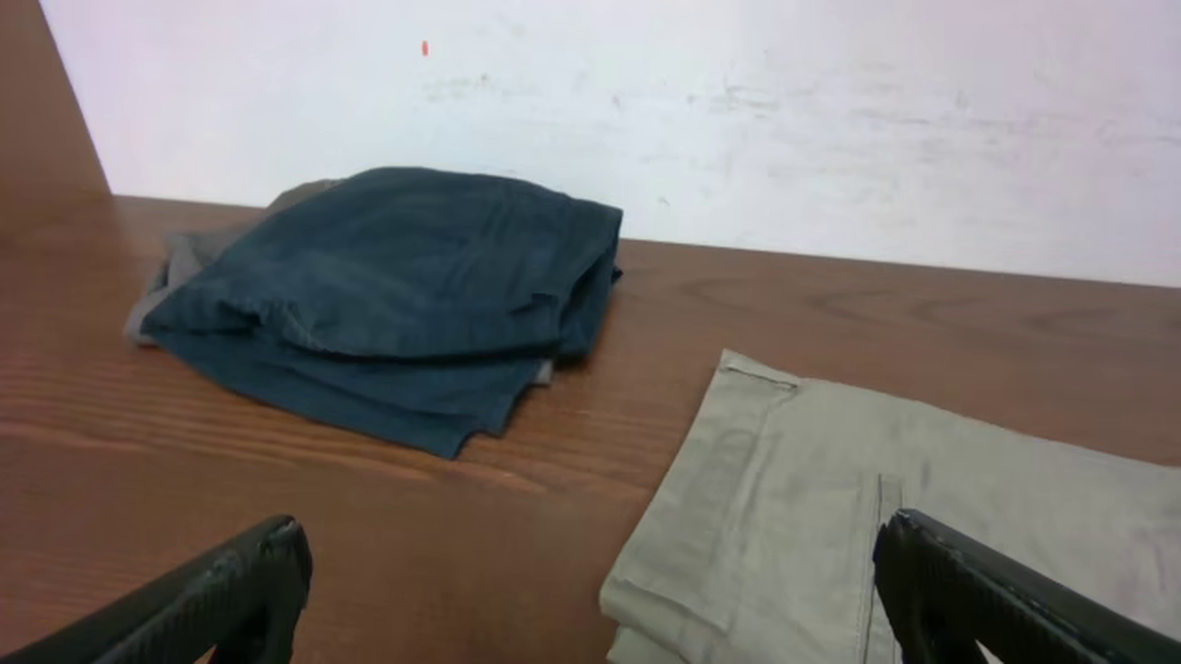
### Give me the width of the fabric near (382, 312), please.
9.9 inches, roughly.

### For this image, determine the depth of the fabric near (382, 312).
Looks like 15.1 inches.

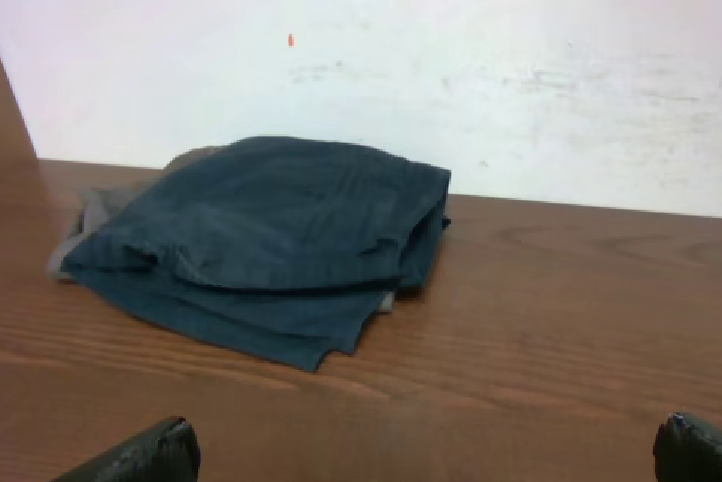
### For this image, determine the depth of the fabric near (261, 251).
Looks like 15.2 inches.

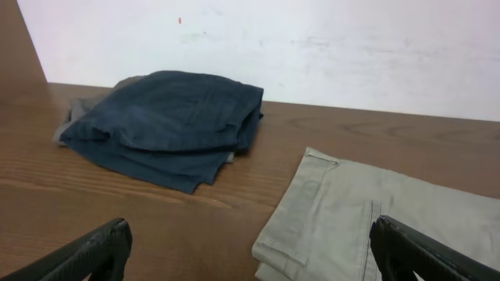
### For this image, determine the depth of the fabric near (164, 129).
Looks like 15.3 inches.

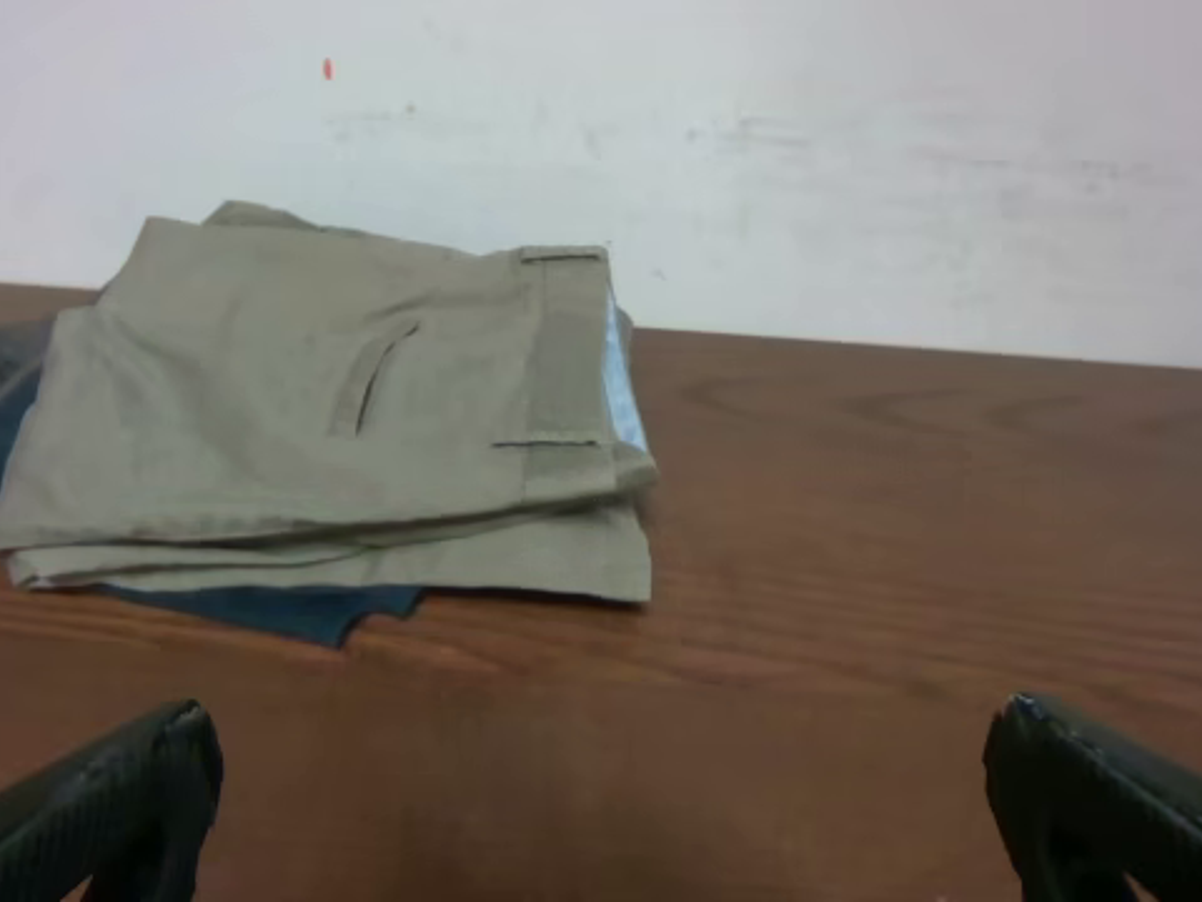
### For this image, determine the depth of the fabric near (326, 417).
Looks like 13.6 inches.

